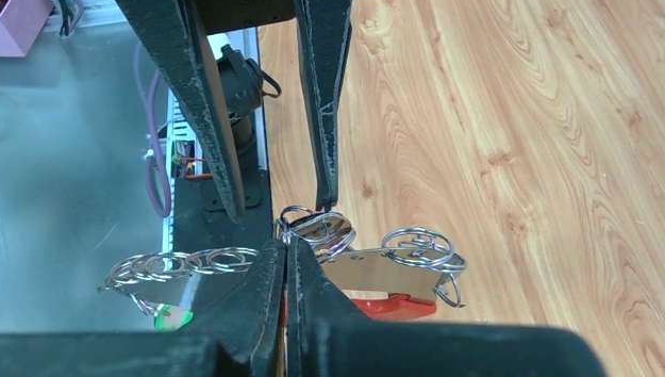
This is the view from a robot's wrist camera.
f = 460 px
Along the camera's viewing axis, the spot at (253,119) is 59.8 cm out.
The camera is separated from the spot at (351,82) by 63.7 cm.
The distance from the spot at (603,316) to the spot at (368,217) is 25.9 cm.
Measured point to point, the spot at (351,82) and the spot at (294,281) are 56.0 cm apart.
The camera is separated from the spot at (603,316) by 49.2 cm.
